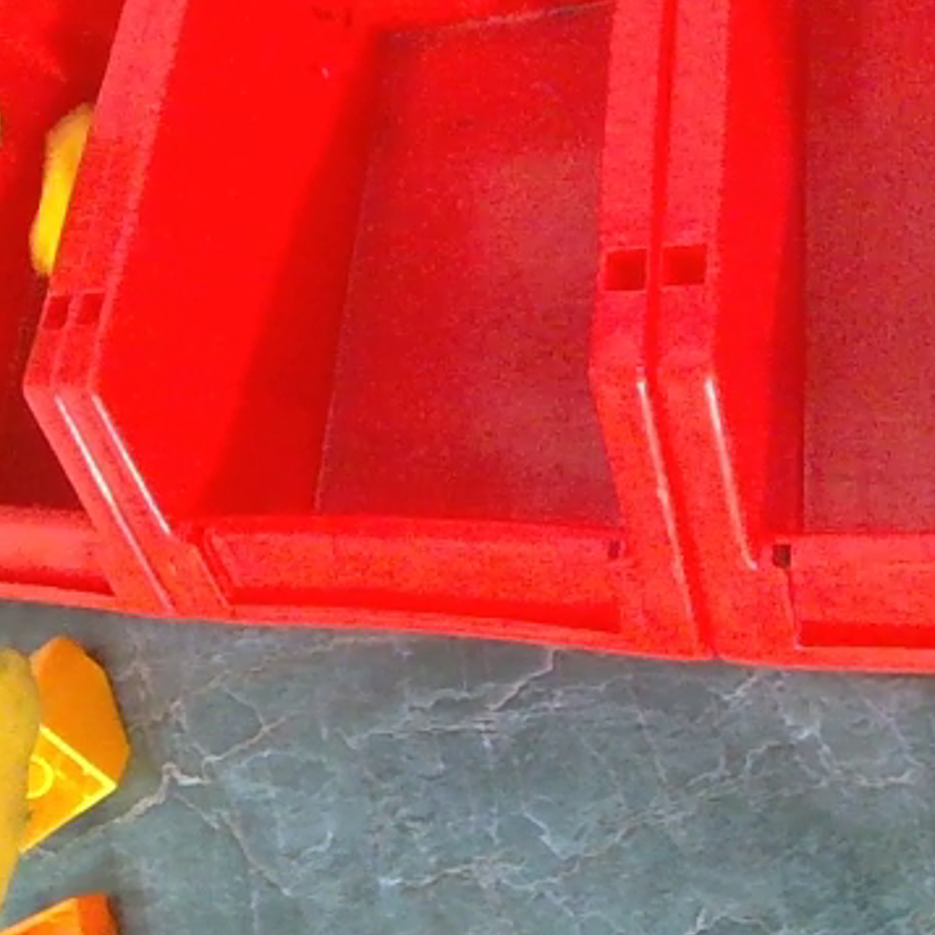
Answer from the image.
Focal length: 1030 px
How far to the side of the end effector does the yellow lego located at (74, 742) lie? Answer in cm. Left: 11.6 centimeters
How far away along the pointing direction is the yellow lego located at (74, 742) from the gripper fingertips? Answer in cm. 10.7 centimeters
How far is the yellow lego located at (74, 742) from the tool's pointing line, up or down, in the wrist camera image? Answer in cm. Down: 12.8 centimeters
